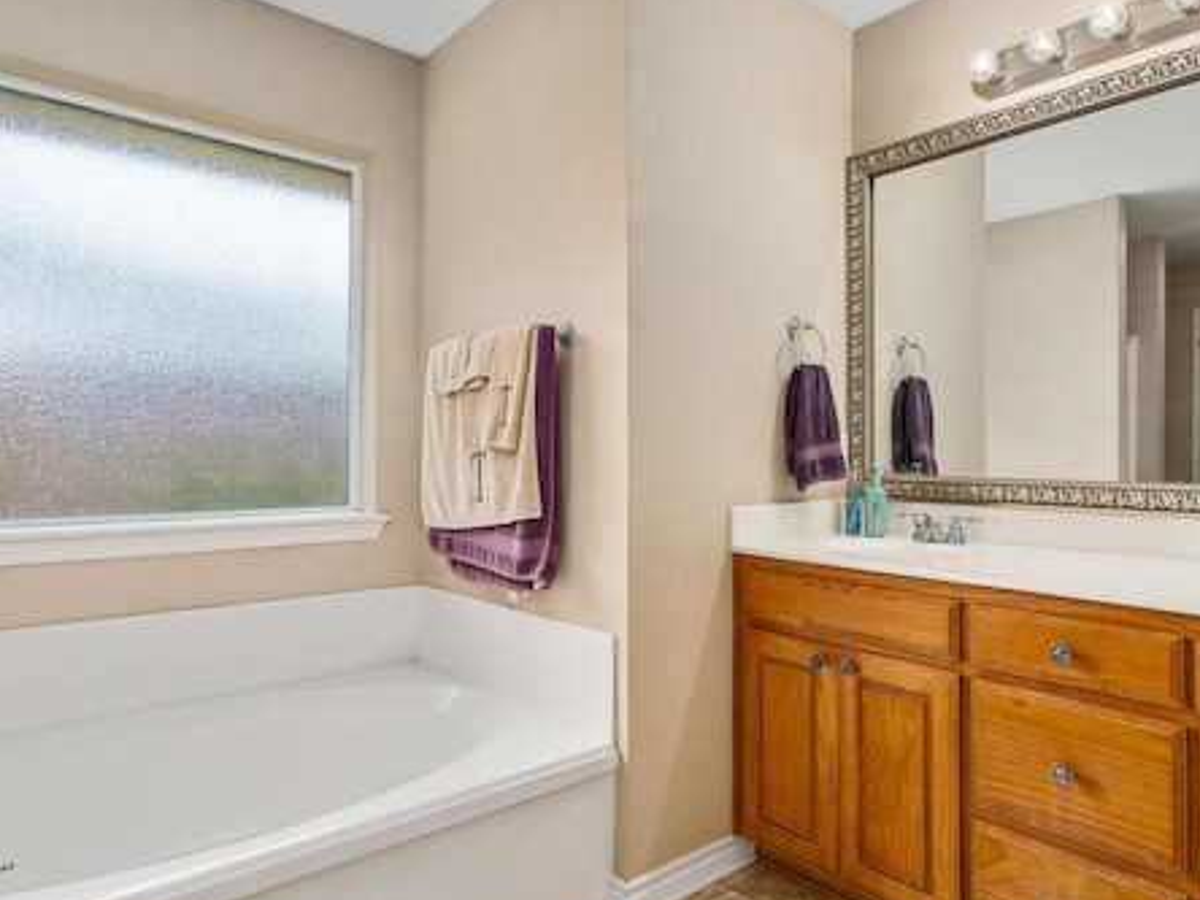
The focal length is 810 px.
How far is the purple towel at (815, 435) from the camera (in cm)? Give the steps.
Endpoints: (801, 362), (818, 484)
Actual span ≈ 34.0 cm
Span in the image = √((818 − 801)² + (484 − 362)²) = 123 px
Distance = focal length × actual span / span in the image = 810 × 34.0 / 123 = 223.9 cm
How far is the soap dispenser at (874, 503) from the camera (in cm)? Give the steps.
Endpoints: (877, 469), (875, 538)
Actual span ≈ 19.7 cm
Span in the image = √((877 − 875)² + (538 − 469)²) = 69 px
Distance = focal length × actual span / span in the image = 810 × 19.7 / 69 = 231.3 cm
